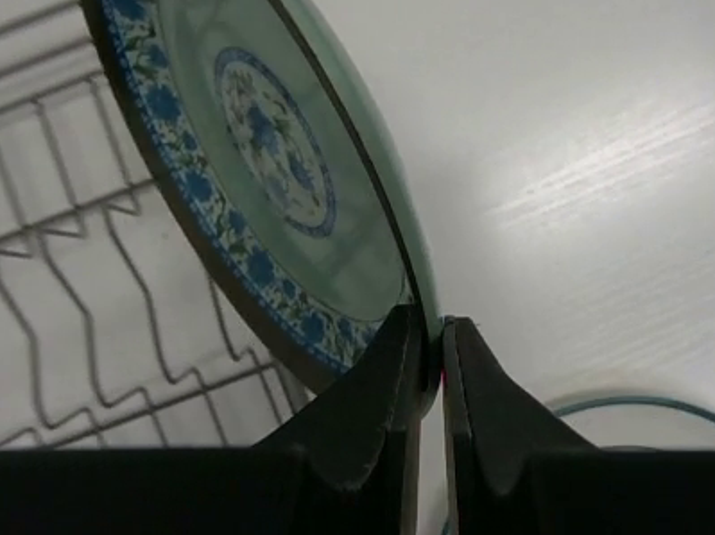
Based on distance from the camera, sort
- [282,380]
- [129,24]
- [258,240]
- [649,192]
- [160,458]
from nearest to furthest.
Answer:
[160,458]
[129,24]
[258,240]
[649,192]
[282,380]

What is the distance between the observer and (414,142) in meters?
0.371

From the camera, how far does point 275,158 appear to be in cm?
18.9

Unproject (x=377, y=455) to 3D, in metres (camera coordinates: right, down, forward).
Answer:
(0.002, 0.021, 0.079)

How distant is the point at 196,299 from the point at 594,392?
0.217 meters

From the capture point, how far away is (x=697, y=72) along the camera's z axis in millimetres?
348

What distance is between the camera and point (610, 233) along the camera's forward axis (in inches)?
14.13

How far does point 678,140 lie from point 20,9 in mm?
361

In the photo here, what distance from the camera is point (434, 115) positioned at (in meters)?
0.369

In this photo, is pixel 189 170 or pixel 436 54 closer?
pixel 189 170

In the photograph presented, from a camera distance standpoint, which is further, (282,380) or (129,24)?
(282,380)

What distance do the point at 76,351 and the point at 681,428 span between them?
0.326 m

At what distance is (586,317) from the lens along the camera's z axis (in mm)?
363

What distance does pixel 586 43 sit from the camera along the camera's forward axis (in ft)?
1.167

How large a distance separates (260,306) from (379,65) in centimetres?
19.5

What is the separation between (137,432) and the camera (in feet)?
1.308

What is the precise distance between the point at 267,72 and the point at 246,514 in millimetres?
145

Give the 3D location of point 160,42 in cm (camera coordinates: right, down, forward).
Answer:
(-5.3, -6.1, 19.4)

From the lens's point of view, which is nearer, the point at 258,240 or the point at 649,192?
the point at 258,240

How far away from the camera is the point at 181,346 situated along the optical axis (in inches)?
15.46

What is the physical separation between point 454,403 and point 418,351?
21 millimetres

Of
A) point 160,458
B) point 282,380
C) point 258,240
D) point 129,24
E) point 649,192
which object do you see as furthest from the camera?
point 282,380

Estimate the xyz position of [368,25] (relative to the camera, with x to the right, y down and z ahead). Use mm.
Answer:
(6, -129, 372)
